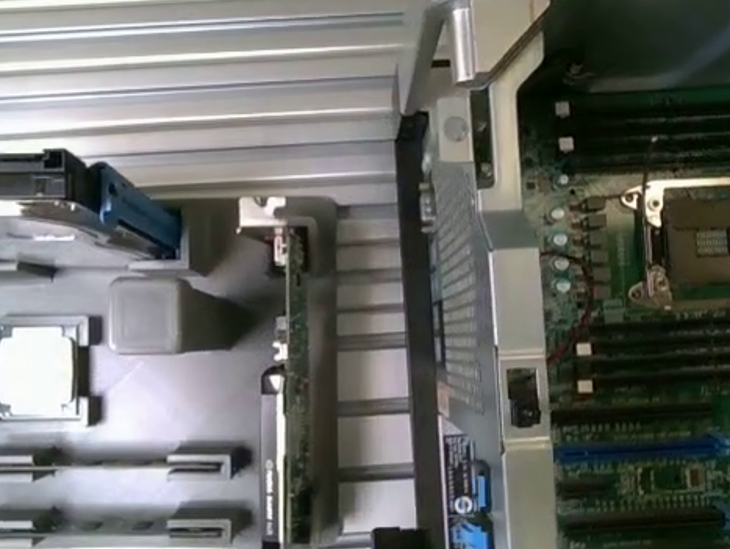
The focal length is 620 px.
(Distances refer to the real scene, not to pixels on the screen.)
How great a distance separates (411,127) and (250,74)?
11.5cm

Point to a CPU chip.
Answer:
[42, 371]

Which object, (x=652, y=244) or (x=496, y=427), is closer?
(x=496, y=427)

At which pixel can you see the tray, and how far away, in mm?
(214, 402), 360 mm

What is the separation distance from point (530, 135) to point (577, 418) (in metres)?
0.166

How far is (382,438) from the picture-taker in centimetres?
36.6

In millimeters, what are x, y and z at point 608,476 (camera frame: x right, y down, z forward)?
(141, 116, 349)

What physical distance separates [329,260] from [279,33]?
14.7 cm

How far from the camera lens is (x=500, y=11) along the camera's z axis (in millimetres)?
219

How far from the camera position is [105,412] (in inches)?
14.09

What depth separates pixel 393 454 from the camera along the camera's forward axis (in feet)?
1.197

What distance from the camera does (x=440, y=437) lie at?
35.3 cm

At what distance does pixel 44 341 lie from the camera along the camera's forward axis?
0.349 m

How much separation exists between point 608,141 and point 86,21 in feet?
1.084

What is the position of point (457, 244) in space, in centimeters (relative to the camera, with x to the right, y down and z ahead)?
(4.0, -1.3, 26.9)

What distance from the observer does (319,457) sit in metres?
0.359

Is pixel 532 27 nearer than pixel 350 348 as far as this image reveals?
Yes

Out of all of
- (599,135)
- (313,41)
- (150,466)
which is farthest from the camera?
(313,41)

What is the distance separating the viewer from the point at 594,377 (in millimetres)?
351
